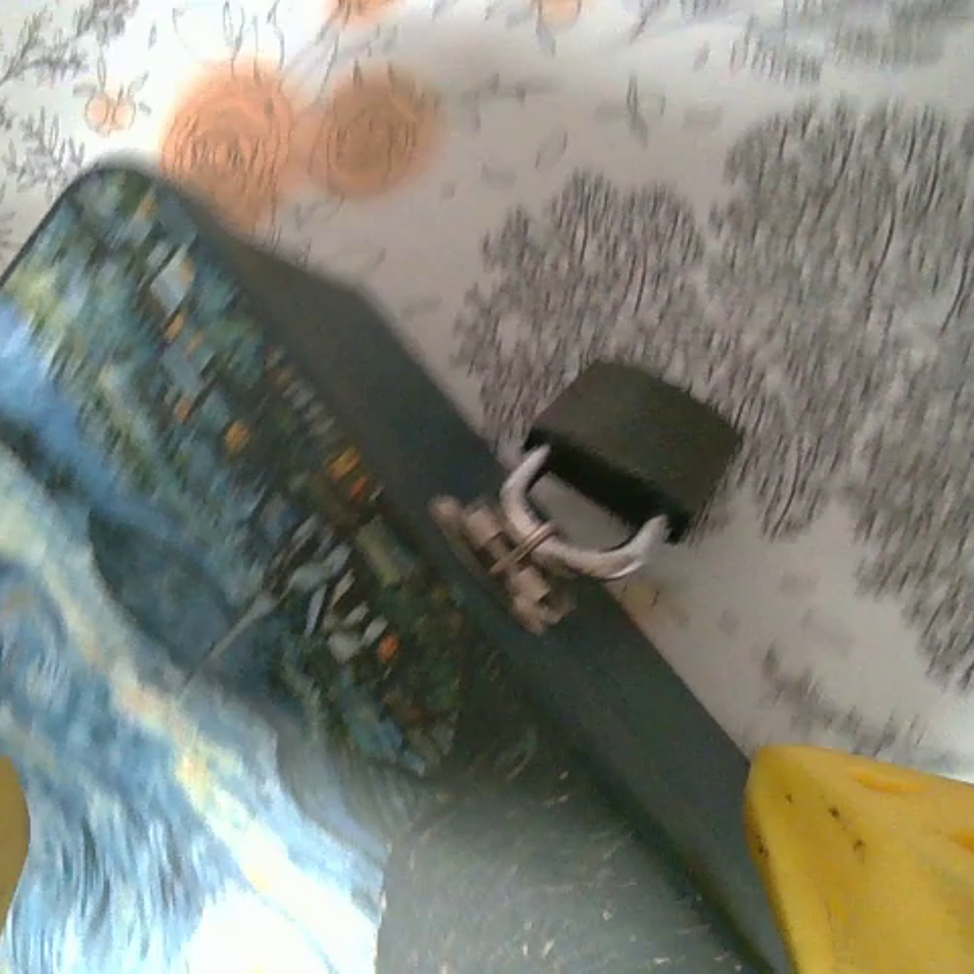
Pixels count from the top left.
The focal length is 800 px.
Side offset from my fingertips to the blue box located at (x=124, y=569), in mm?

From here, 39 mm left.

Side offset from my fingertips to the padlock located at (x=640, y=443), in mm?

From here, 46 mm right.

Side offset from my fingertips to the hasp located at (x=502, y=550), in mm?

From here, 17 mm right.

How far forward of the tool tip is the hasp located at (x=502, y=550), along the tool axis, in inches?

Estimated 1.1 in.

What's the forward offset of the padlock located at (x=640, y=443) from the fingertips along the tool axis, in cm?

Still 6.1 cm.

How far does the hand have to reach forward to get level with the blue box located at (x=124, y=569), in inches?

Estimated 1.3 in.

